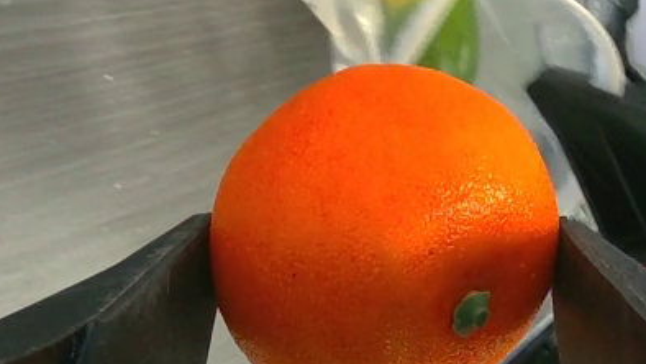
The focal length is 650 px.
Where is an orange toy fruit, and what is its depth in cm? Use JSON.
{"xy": [386, 222], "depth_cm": 11.4}
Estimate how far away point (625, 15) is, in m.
0.707
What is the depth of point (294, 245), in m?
0.115
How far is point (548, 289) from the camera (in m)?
0.136
